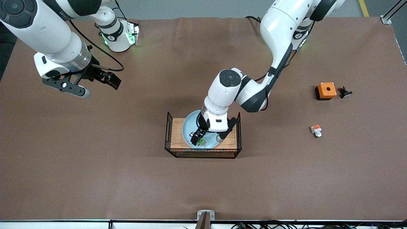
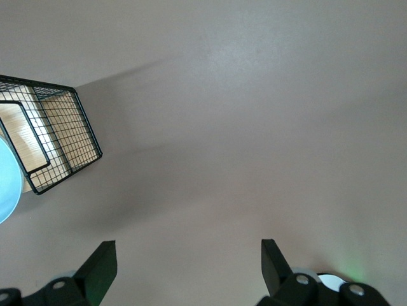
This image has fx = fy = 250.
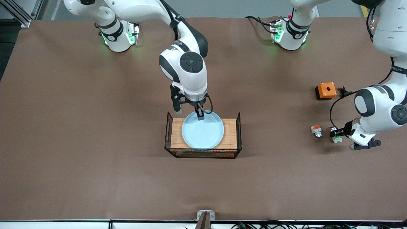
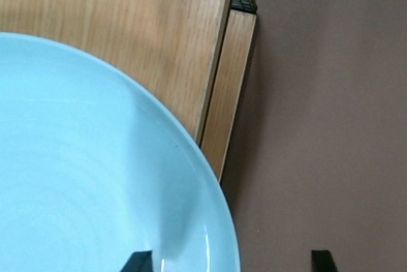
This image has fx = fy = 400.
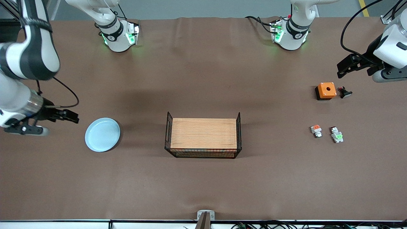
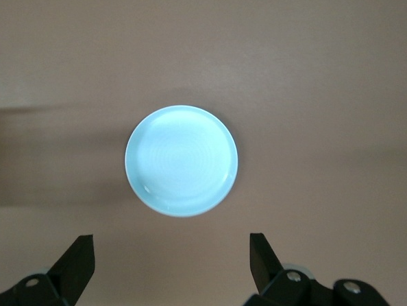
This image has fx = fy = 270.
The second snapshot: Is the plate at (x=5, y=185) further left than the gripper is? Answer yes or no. yes
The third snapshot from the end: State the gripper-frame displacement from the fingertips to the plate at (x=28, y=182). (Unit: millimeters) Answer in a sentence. Relative to the jaws and in their own frame, the plate at (x=28, y=182) is 84 mm left, 34 mm up and 5 mm forward.
